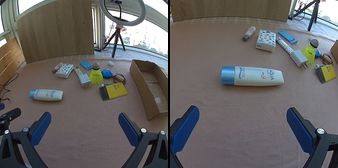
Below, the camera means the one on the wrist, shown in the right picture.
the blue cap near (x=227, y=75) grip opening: 0.031m
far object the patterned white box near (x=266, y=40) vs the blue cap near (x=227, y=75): the patterned white box
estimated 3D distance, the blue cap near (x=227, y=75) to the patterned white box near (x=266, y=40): 0.174m
